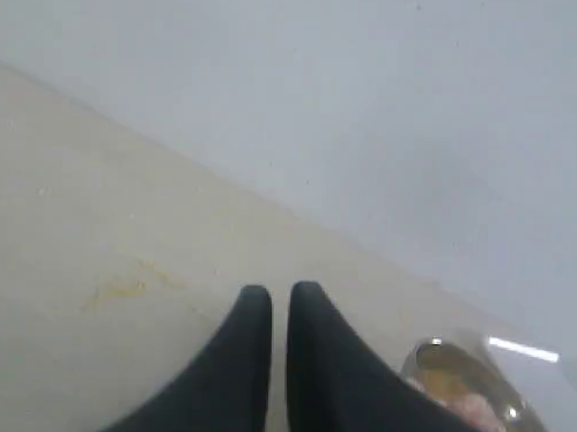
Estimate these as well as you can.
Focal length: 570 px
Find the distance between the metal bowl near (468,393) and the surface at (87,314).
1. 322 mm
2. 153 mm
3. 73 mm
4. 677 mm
1.

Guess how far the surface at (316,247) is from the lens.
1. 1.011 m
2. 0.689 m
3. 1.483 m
2.

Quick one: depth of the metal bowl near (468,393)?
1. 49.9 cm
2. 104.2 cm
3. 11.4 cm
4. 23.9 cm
1.

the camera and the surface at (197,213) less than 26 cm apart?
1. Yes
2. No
2.

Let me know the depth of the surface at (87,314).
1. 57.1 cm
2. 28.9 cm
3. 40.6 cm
3.

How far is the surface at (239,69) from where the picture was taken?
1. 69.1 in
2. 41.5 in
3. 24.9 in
3.

